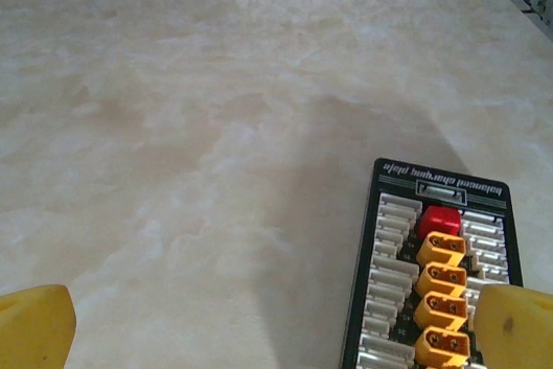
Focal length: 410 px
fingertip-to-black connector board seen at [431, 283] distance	9.2 cm
